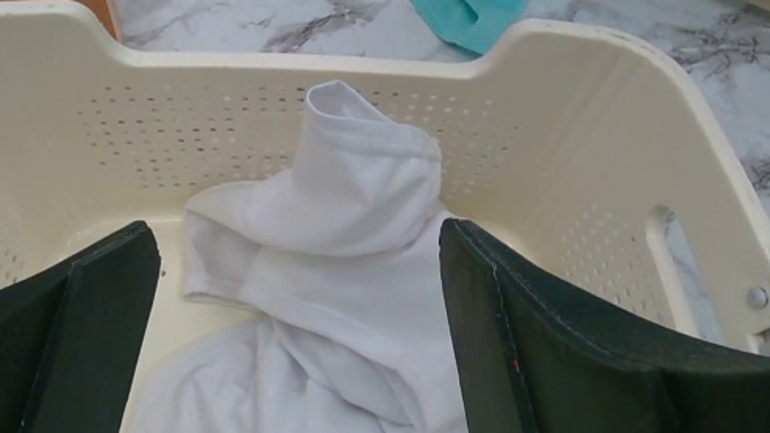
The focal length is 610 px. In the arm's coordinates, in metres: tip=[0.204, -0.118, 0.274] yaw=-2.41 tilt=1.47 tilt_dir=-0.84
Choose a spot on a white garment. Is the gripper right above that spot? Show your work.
White garment: at (313, 413)
Spot straight below the gripper: (296, 411)
Gap right in the image ~ 0.009 m
Gap up in the image ~ -0.001 m
Image right, in the arm's axes = (cos(yaw), sin(yaw)) = (cos(-2.41), sin(-2.41)) = (-0.744, -0.668)
Image up, in the arm's axes = (-sin(yaw), cos(yaw)) = (0.668, -0.744)
Move = gap right * image right + gap up * image up = 0.009 * (-0.744, -0.668) + (-0.001) * (0.668, -0.744) = (-0.007, -0.005) m
Goal = tip + move = (0.204, -0.118) + (-0.007, -0.005) = (0.197, -0.123) m
Distance to move = sqrt((-0.007)**2 + (-0.005)**2) = 0.009 m
Lined up (within 0.02 m)? 0.009 < 0.02, so yes
